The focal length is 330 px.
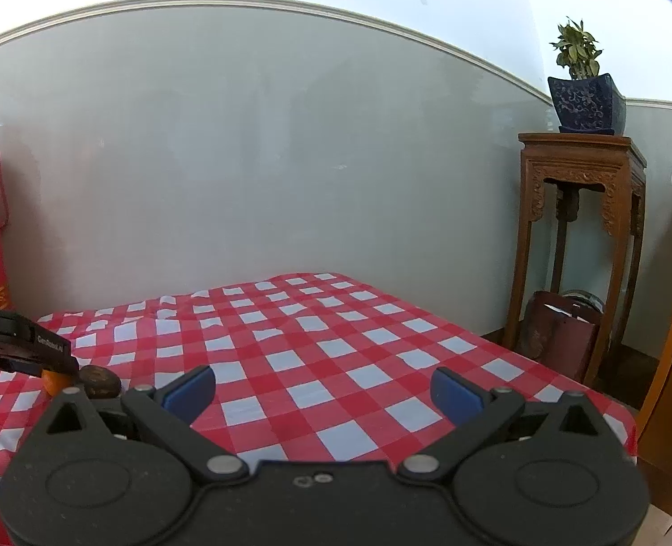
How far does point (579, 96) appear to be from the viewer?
0.58 metres

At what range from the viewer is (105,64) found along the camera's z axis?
381mm

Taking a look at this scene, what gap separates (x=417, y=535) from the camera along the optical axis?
3.7 centimetres

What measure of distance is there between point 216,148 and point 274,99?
0.14 m

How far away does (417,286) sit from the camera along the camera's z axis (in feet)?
2.51

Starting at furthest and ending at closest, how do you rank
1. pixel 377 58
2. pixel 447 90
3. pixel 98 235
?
pixel 447 90, pixel 377 58, pixel 98 235

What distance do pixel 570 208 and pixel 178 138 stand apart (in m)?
1.06

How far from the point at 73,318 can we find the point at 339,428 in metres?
0.44

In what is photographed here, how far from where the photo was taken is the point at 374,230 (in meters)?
0.68

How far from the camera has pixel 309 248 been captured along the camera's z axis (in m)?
0.62

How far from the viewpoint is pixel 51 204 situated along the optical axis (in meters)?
0.39

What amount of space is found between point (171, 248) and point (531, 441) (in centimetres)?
55.7

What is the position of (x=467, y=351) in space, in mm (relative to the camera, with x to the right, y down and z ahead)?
(135, 80, 317)

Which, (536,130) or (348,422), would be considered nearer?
(348,422)

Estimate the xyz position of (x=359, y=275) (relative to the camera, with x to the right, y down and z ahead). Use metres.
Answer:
(0.049, 0.006, 0.686)

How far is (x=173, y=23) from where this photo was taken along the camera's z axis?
1.367 ft

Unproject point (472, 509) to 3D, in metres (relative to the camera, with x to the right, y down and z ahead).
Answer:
(0.023, 0.038, 0.040)

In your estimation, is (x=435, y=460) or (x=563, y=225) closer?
(x=435, y=460)

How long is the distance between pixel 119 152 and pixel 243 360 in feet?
1.33

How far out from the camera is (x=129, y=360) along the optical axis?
0.984ft

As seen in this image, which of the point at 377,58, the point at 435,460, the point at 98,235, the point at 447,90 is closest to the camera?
the point at 435,460

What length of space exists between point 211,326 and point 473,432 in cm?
37.4

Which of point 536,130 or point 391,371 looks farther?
point 536,130
